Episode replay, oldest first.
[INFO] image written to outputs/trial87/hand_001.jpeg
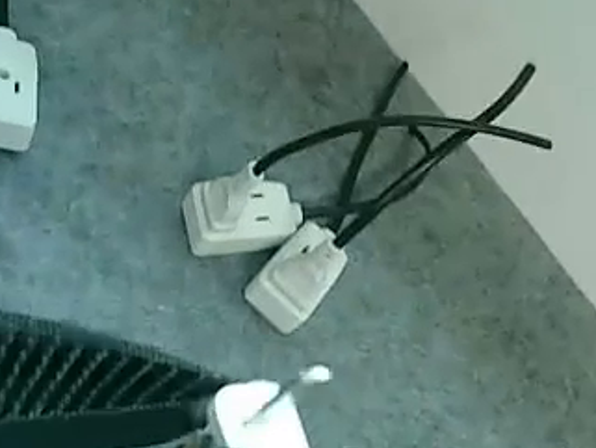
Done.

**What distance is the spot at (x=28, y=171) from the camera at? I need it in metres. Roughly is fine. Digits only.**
0.36

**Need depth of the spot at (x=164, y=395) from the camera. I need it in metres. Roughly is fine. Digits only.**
0.16

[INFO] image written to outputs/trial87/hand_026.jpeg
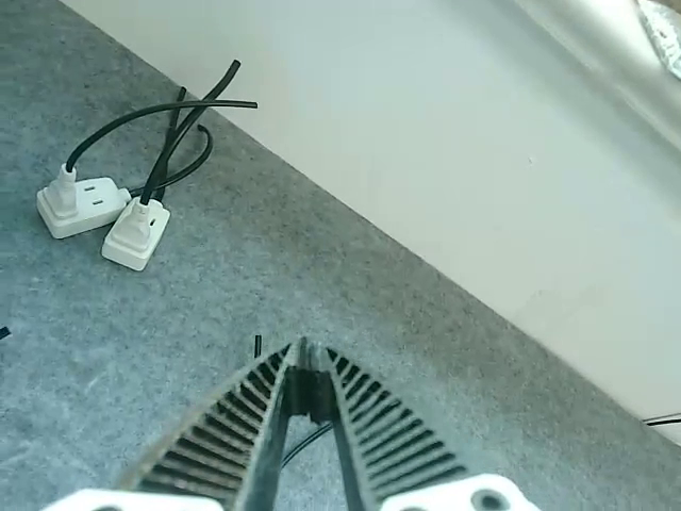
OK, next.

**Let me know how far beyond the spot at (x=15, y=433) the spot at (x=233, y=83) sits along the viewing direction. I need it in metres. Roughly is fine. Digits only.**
0.16

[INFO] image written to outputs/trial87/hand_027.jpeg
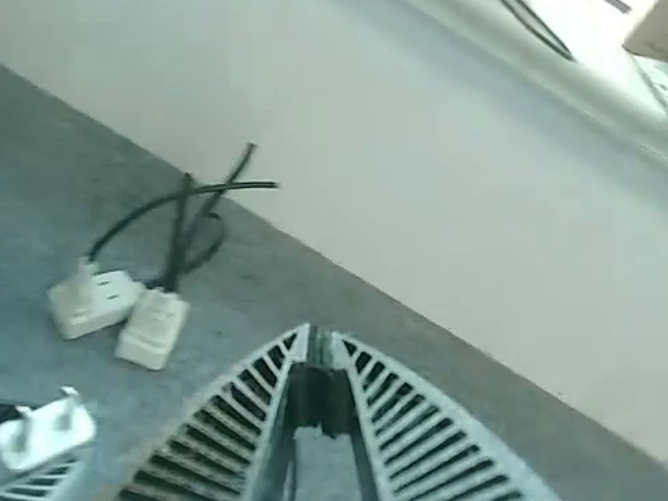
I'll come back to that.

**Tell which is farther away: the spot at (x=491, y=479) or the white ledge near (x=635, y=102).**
white ledge near (x=635, y=102)

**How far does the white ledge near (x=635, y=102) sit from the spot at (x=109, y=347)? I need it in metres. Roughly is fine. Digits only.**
0.36

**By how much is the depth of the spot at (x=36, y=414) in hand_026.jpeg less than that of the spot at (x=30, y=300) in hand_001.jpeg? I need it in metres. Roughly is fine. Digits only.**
0.06

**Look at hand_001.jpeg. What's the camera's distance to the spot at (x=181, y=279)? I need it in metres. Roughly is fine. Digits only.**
0.37

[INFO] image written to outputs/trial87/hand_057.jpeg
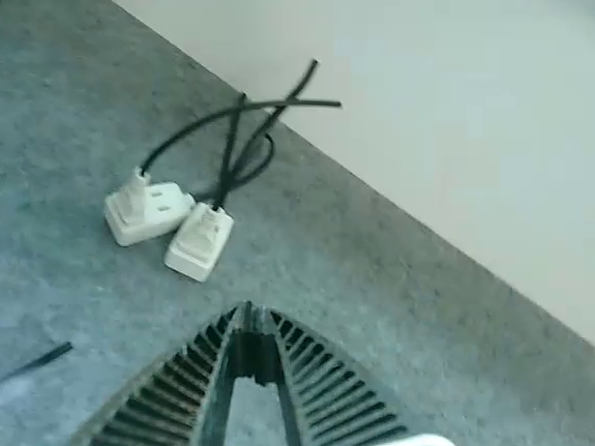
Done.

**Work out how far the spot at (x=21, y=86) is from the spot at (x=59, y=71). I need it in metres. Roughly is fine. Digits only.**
0.03

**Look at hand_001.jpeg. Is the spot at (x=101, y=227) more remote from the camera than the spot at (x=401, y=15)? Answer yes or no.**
no

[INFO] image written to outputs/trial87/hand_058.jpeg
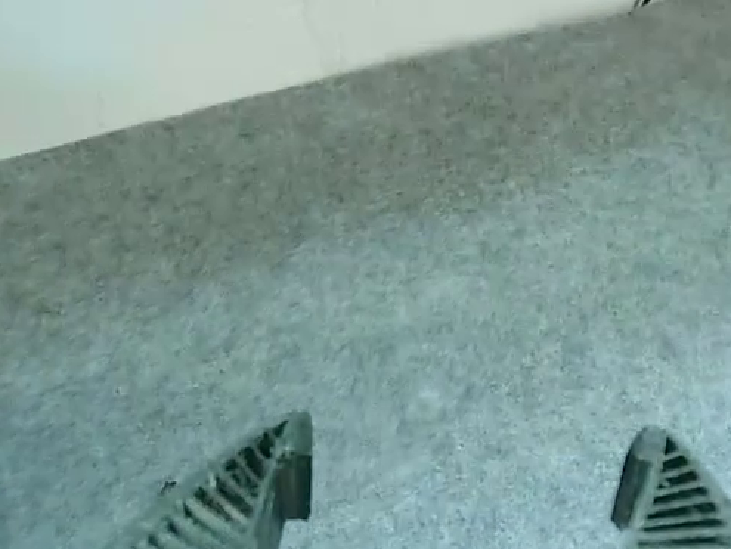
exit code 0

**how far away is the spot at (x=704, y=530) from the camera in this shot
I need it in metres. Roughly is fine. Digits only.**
0.09

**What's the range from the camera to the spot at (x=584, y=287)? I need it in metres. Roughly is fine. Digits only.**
0.35

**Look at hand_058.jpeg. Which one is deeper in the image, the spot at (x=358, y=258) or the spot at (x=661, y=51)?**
spot at (x=661, y=51)

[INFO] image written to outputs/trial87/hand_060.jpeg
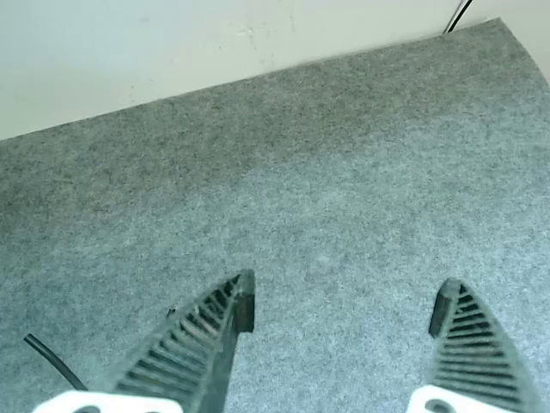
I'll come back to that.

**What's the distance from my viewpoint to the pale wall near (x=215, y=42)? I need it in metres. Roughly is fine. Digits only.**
0.35

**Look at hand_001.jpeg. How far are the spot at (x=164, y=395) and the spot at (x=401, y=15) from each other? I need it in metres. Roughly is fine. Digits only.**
0.36

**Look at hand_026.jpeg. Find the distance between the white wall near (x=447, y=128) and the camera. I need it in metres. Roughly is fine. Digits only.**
0.38

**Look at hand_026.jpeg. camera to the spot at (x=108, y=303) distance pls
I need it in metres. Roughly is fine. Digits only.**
0.32

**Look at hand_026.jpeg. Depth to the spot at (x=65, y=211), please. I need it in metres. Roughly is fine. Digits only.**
0.32

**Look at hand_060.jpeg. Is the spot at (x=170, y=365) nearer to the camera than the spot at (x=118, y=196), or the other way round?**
spot at (x=170, y=365)

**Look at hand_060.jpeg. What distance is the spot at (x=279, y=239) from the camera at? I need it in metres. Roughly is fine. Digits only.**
0.33

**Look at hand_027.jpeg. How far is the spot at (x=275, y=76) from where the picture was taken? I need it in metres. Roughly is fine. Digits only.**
0.46

